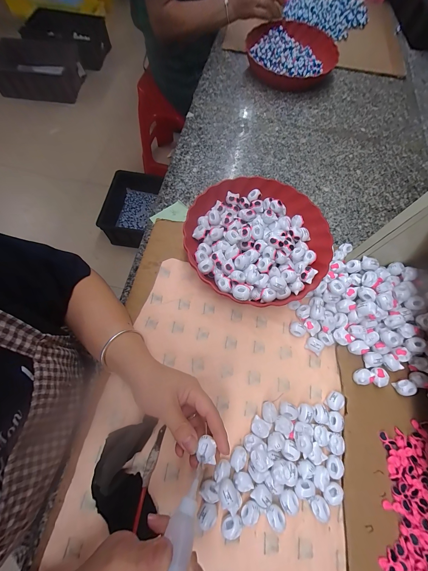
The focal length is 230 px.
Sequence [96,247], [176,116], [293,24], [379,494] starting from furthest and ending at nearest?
[96,247] → [176,116] → [293,24] → [379,494]

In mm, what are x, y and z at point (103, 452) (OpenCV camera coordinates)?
(-143, 215, 299)

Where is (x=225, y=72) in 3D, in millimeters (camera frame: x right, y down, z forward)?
(31, -562, 613)

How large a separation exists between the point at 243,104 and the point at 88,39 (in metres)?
1.801

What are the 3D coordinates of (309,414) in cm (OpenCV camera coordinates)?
(13.0, 17.5, 31.5)

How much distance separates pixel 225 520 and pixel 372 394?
0.832ft

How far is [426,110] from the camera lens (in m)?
0.603

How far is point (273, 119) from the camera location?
1.830 ft

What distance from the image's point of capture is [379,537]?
0.274m

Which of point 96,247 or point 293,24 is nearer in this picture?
point 293,24

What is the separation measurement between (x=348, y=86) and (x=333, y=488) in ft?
2.873

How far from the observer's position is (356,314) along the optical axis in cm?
34.7

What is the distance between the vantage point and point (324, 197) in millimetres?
488

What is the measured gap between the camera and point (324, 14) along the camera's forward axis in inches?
26.09

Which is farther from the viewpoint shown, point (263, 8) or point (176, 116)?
point (176, 116)

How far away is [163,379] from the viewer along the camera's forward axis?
0.891 feet

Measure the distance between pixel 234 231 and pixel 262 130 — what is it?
32.8 centimetres

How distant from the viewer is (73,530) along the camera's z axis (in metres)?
0.270

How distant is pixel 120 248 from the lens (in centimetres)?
132.2

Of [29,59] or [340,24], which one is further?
[29,59]

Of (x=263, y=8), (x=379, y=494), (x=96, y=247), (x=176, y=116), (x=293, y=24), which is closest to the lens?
(x=379, y=494)

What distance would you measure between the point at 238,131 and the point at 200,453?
0.612m

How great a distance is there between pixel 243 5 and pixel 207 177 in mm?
480
